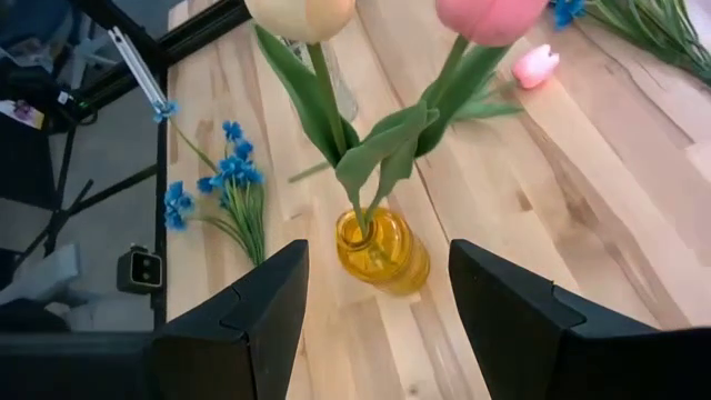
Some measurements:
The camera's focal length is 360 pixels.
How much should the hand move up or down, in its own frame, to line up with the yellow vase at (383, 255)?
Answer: 8.5 cm down
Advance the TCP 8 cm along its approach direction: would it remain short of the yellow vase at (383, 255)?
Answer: yes
